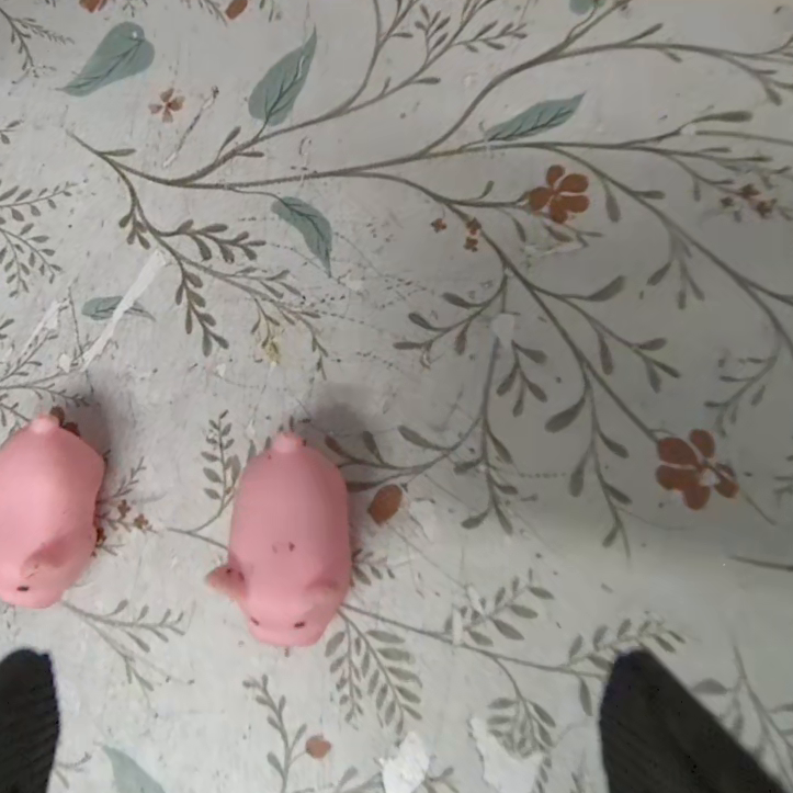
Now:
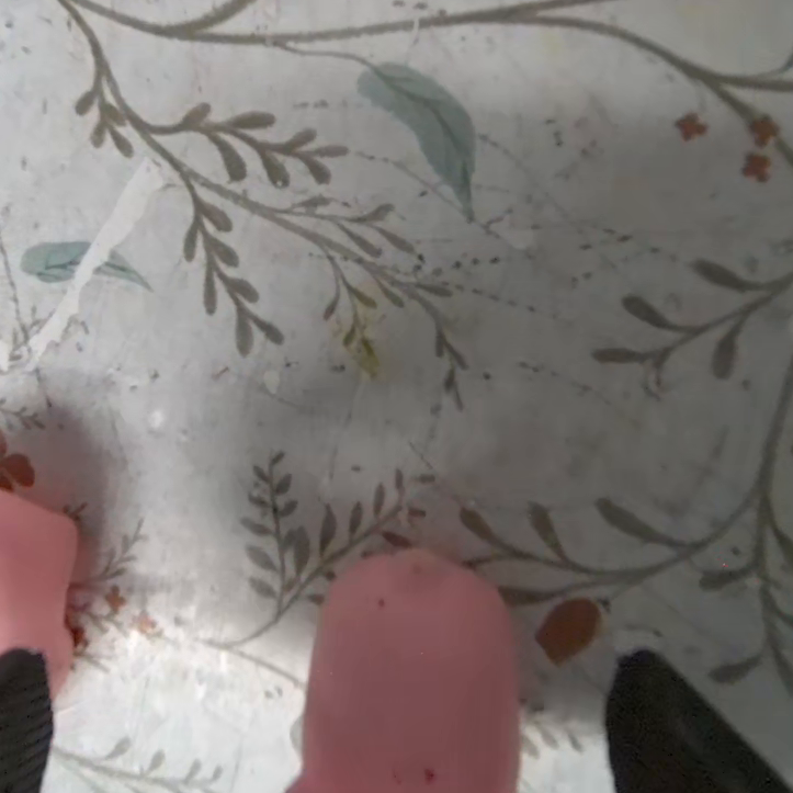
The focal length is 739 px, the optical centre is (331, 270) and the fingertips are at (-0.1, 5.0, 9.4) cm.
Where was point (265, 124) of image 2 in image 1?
[222, 229]
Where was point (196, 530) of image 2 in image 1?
[175, 460]
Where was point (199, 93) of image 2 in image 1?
[187, 214]
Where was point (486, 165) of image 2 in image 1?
[337, 247]
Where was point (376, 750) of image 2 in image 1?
[263, 532]
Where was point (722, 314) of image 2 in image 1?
[458, 320]
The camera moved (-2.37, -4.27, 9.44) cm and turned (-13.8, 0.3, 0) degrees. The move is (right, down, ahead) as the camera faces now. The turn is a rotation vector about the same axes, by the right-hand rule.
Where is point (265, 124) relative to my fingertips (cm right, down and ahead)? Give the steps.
Same point in image 1: (222, 229)
Lens distortion: small
Corrected for the turn = (222, 229) rotated by (13.8, -0.3, 0) degrees = (213, 44)
Shift in y = 44 - 124 = -80 px
Pixels from centre = 44 - 270 = -226 px
Depth = (focal length * move down - pixels from centre * move ahead) / shift = (739 * (-4.27) - (-226) * 9.44) / (-80) = (-3155.53 - (-2133.44)) / (-80) = -1022.09 / (-80) = 12.8 cm
Right of the camera: about -1.1 cm
Down from the camera: about -2.4 cm
From the fingertips = (right, down, depth) - fingertips = (-1.1, -2.4, 12.8) - (-0.1, 5.0, 9.4) = (-1.0, -7.4, 3.4) cm
Would closing now pinch that exact spot? no
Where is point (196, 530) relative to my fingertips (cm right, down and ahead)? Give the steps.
Same point in image 1: (175, 460)
Lens distortion: small
Corrected for the turn = (175, 460) rotated by (13.8, -0.3, 0) degrees = (176, 278)
Shift in y = 278 - 530 = -252 px
Pixels from centre = 278 - 270 = 8 px
Depth = (focal length * move down - pixels from centre * move ahead) / shift = (739 * (-4.27) - 8 * 9.44) / (-252) = (-3155.53 - 75.52) / (-252) = -3231.05 / (-252) = 12.8 cm
Right of the camera: about -2.3 cm
Down from the camera: about 4.3 cm
From the fingertips = (right, down, depth) - fingertips = (-2.3, 4.3, 12.8) - (-0.1, 5.0, 9.4) = (-2.2, -0.7, 3.4) cm
Would closing now pinch that exact spot? no
